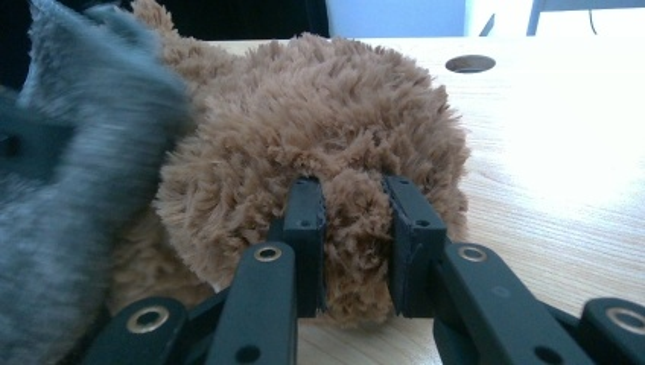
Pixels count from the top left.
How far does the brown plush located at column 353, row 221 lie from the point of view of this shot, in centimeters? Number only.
8.8
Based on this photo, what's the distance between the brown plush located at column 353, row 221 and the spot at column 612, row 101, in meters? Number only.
0.288
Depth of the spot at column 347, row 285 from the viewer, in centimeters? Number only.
9.0
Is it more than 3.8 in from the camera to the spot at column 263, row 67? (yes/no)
yes
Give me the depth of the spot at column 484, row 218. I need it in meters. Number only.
0.193
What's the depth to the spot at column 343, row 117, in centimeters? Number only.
10.0
